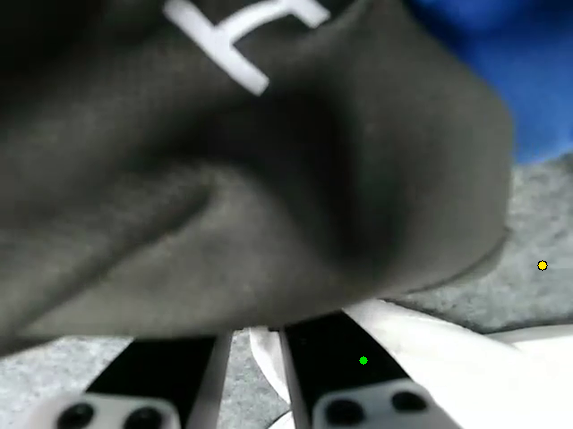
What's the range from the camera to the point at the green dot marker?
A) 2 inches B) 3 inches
B
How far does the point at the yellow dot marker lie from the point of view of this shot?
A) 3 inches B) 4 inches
B
